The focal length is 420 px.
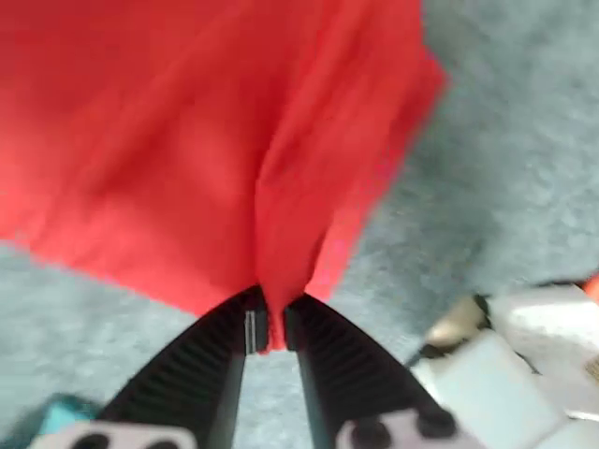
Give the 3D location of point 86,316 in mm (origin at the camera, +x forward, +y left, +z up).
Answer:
(170, 85, -36)

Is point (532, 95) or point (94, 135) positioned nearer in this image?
point (94, 135)

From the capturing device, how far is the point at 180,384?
0.293ft

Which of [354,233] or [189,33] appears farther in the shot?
[354,233]

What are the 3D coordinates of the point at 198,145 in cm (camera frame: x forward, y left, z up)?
(13.6, 3.2, 2.6)

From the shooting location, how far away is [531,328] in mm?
213

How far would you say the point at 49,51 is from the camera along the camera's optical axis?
115 mm

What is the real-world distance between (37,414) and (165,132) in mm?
151

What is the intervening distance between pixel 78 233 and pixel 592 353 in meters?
0.265

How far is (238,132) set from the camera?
0.136 m

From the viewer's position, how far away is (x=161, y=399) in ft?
0.277

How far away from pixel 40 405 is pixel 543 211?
0.243 meters

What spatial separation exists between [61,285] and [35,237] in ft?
0.084

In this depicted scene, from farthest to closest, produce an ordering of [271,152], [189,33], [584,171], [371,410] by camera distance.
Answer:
[584,171]
[271,152]
[189,33]
[371,410]

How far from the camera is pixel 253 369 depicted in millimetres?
206

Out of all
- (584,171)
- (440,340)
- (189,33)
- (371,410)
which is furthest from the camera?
(440,340)

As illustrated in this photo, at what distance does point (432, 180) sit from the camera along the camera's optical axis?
172 mm

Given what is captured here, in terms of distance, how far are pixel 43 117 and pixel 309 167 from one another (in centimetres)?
8.2

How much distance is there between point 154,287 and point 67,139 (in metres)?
0.060

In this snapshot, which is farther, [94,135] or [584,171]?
[584,171]

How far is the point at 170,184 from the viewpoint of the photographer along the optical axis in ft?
0.460

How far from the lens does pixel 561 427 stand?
0.152 meters

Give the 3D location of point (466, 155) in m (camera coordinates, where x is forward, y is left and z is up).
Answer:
(0.169, -0.067, 0.028)
